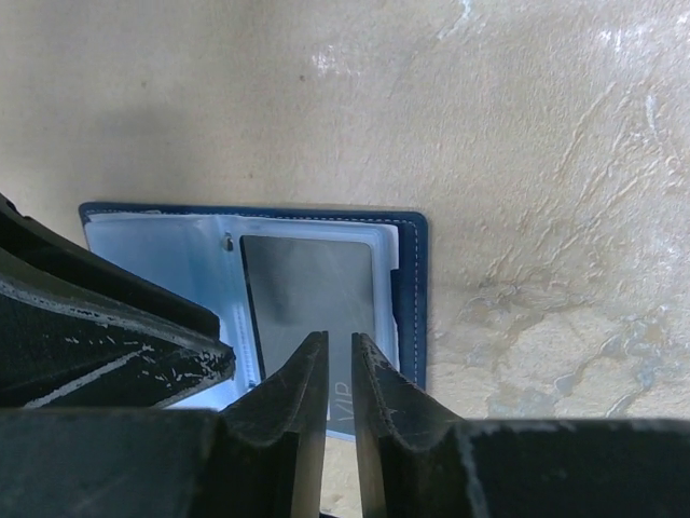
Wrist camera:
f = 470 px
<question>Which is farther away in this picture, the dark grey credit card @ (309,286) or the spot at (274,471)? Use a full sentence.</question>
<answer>Comparing how far the dark grey credit card @ (309,286) and the spot at (274,471) are from the camera, the farther is the dark grey credit card @ (309,286).</answer>
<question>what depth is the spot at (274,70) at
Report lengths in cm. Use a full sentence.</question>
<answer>The distance from the camera to the spot at (274,70) is 16.4 centimetres.</answer>
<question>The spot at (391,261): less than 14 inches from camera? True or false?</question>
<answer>true</answer>
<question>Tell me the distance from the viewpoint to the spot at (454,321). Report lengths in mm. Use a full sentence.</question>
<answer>The z-distance from the camera to the spot at (454,321) is 173 millimetres.</answer>
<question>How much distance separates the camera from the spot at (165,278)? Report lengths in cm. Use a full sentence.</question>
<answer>From the lens, the spot at (165,278) is about 21.0 centimetres away.</answer>
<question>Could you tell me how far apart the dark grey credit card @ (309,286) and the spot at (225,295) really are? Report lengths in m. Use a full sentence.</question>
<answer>The distance from the dark grey credit card @ (309,286) to the spot at (225,295) is 0.041 metres.</answer>
